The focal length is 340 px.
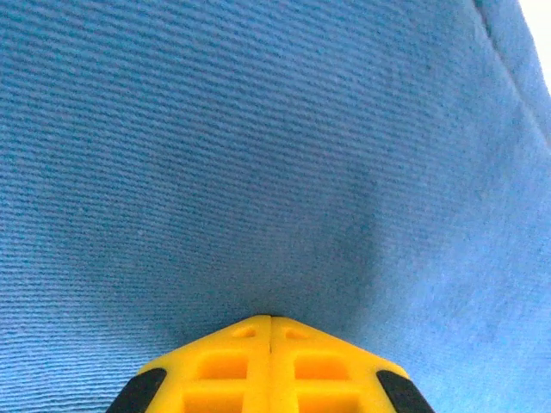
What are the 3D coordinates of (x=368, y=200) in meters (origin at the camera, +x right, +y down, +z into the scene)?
(0.024, -0.002, 0.083)

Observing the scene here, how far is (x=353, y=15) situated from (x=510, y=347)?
0.411 feet

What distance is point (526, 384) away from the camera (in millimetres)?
132

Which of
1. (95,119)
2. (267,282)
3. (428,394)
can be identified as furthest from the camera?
(428,394)

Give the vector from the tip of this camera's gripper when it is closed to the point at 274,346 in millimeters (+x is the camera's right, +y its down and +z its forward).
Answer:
(0, -4, -20)

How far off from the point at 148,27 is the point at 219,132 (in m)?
0.023

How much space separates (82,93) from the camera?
6.4cm

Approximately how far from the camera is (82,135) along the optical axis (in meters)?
0.066

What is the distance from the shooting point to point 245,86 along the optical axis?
0.222 feet

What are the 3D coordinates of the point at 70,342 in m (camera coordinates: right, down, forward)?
(-0.048, 0.032, 0.081)

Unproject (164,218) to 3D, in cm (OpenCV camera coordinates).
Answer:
(-2.3, 0.2, 7.5)

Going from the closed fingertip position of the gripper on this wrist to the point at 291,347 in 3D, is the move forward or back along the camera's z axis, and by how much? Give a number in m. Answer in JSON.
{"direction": "back", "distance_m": 0.020}

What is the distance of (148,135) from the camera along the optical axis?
0.224 feet

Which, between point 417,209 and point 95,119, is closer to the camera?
point 95,119

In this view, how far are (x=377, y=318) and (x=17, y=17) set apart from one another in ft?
0.358

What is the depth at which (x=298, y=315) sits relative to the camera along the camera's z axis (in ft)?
0.308

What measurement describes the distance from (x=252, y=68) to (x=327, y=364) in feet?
0.208

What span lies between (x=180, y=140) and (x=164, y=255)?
0.027m

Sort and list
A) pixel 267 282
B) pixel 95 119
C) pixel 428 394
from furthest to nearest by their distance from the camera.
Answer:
pixel 428 394 → pixel 267 282 → pixel 95 119

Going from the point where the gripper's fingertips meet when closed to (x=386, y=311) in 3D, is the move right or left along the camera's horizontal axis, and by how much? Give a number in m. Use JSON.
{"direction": "right", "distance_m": 0.034}

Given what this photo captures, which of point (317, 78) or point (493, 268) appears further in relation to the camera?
point (493, 268)

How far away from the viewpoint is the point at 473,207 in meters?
0.092

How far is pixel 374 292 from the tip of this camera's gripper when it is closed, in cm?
3.1

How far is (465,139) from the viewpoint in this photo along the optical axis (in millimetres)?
85

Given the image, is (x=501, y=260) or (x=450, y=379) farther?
(x=450, y=379)

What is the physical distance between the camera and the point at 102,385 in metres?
0.088
